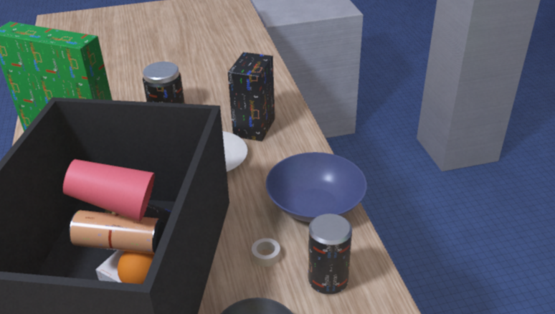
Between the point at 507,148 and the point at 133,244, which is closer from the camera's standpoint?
the point at 133,244

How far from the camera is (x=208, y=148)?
920 millimetres

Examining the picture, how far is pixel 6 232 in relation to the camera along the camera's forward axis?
886 mm

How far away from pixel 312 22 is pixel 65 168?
1242 millimetres

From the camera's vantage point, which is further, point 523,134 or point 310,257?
point 523,134

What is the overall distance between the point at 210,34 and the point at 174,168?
73.9 cm

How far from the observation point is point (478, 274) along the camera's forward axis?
1.822 meters

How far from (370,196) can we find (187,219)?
1.381 m

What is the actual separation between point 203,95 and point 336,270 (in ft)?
2.228

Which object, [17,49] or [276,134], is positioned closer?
[17,49]

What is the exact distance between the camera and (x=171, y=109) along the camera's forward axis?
990mm

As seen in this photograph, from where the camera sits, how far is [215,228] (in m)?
1.007

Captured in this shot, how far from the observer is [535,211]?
203.9 centimetres

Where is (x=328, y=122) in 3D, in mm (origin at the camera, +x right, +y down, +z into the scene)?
(204, -138, 2365)

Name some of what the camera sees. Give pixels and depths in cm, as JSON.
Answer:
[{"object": "cup", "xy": [110, 187], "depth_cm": 82.5}, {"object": "can", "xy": [329, 253], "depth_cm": 87.8}]

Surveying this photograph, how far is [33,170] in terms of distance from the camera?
0.953 meters

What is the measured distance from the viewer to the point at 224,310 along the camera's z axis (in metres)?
0.882

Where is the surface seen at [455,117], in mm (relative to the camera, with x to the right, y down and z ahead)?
(630, -141, 2073)
